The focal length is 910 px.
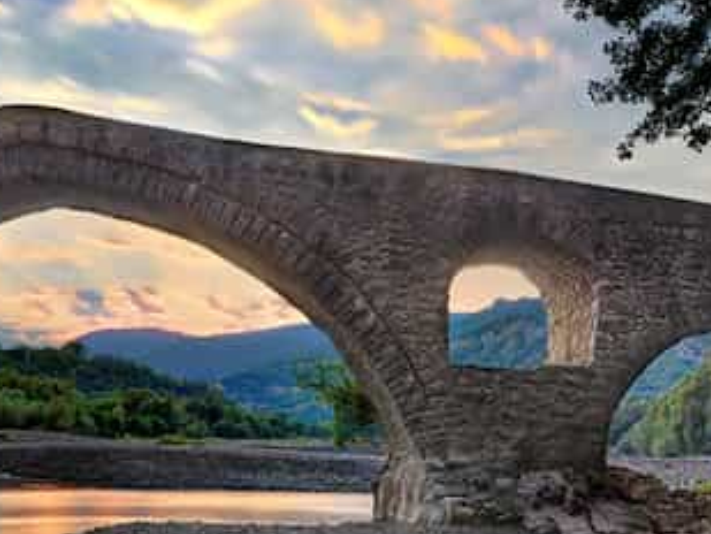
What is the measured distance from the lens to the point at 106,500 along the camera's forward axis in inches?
679

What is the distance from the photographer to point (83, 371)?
201 ft

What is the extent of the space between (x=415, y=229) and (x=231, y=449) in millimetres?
17881

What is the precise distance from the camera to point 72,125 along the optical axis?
534 inches

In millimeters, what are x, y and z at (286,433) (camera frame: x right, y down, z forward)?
(-4071, 9631, 51930)

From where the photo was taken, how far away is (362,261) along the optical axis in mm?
13964

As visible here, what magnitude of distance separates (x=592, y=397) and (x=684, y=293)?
2.23 m

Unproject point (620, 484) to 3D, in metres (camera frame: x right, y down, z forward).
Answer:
(3.96, 3.39, 14.70)

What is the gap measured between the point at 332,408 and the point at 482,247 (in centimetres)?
2123

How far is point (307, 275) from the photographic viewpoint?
45.4 ft

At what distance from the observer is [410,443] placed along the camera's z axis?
13910 mm

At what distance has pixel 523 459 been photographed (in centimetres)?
1410

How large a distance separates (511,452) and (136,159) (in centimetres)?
711

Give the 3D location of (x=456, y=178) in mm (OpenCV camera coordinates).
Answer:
(1410, -1273, 14441)

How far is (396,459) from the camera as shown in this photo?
14553 mm

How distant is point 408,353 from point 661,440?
115 feet

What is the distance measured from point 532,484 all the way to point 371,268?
3955mm

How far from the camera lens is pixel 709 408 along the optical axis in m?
44.3
